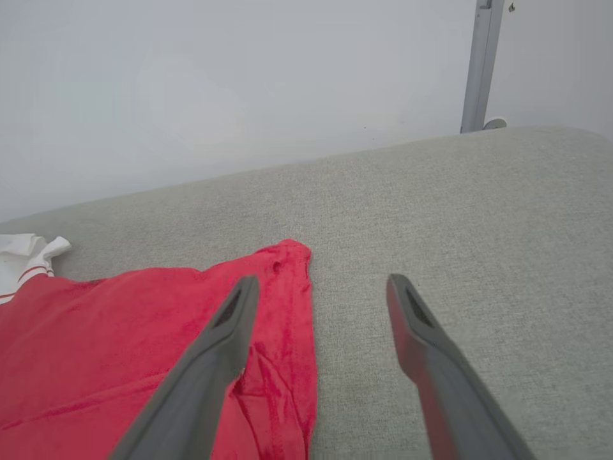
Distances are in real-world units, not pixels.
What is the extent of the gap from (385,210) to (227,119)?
14.42 inches

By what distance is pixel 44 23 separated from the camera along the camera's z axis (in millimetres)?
456

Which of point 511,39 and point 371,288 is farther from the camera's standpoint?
point 511,39

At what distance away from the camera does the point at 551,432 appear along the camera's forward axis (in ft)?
0.51

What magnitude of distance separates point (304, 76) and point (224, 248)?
33.7cm

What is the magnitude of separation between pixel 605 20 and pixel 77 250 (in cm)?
85.6

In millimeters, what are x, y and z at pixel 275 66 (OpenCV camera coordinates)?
(-47, -247, 500)

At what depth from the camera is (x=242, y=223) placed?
0.33 m

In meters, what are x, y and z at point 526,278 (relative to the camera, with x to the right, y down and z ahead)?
(0.162, 0.035, 0.224)

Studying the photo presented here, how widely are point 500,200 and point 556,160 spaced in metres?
0.11

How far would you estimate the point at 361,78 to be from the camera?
0.51m

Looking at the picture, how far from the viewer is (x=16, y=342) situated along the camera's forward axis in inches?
10.24

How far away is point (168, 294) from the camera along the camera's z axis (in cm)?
26.1

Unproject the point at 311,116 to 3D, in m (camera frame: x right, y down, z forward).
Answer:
(0.010, -0.191, 0.552)

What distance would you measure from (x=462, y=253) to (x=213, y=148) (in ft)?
1.56

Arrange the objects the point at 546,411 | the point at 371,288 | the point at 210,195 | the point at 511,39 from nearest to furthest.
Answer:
the point at 546,411, the point at 371,288, the point at 210,195, the point at 511,39

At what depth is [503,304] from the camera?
0.21 m

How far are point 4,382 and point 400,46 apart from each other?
0.60m

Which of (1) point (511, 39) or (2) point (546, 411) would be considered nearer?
(2) point (546, 411)

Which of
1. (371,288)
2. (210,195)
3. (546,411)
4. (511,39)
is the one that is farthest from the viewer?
(511,39)

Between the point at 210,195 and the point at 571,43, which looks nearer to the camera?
the point at 210,195

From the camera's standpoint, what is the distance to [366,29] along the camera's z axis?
46.8cm

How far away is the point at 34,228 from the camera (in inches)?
16.70
